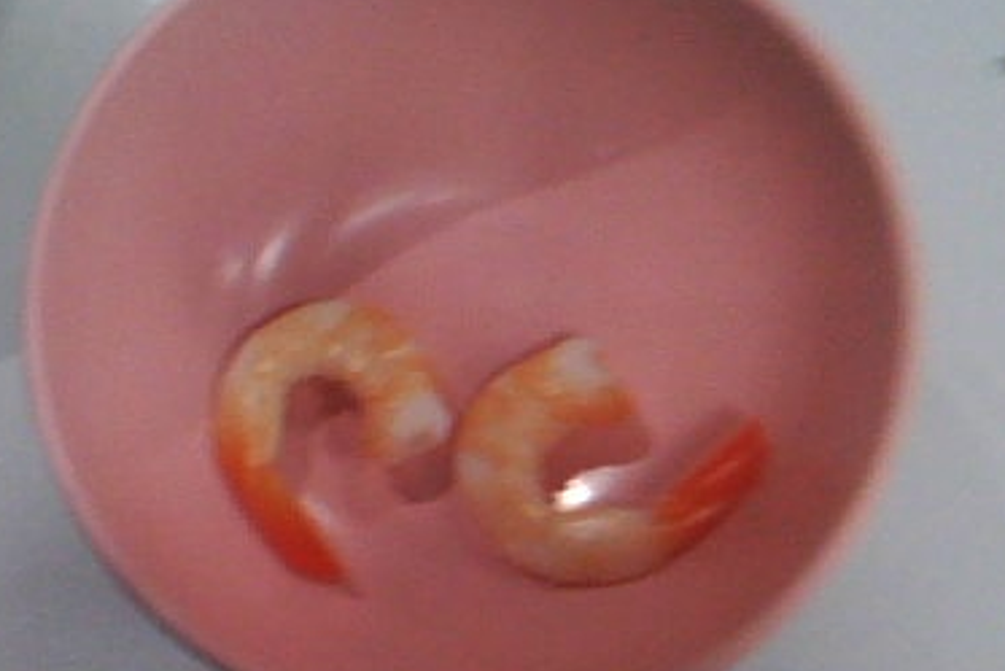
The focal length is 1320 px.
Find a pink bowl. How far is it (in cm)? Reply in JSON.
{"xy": [497, 114], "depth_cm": 24.1}
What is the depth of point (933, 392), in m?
0.232
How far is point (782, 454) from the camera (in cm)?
20.8
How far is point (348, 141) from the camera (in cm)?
24.4
